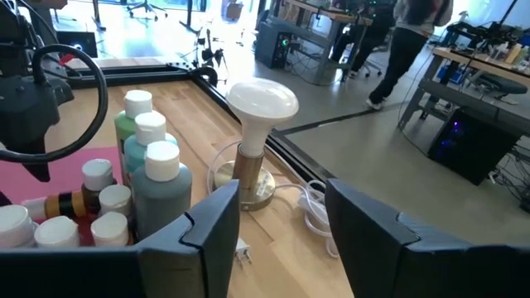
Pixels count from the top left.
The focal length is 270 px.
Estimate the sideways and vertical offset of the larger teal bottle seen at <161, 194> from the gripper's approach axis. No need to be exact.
9 centimeters left; 6 centimeters down.
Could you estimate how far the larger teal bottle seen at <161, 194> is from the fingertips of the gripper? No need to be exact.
About 14 centimeters.
